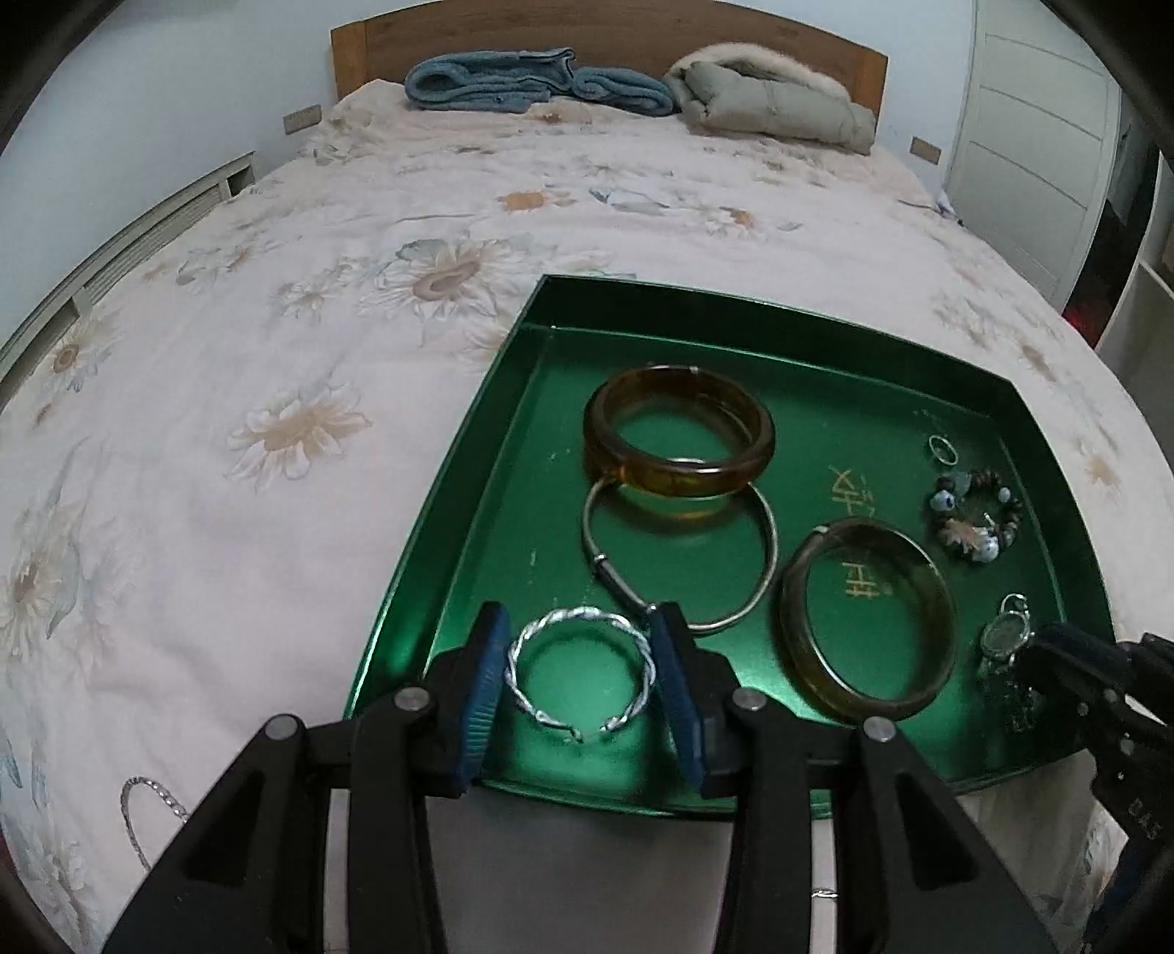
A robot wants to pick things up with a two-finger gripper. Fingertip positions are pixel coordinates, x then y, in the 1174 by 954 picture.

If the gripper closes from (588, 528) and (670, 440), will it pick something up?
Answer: Yes

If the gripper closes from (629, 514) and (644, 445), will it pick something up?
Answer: Yes

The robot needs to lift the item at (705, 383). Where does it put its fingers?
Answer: [[582, 398], [768, 503]]

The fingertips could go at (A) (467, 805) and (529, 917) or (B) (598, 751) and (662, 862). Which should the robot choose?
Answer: B

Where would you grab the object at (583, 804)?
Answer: [[598, 848], [615, 761]]

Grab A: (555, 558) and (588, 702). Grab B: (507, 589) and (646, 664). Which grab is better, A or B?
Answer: A

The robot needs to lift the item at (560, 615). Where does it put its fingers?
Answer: [[566, 583], [575, 669]]

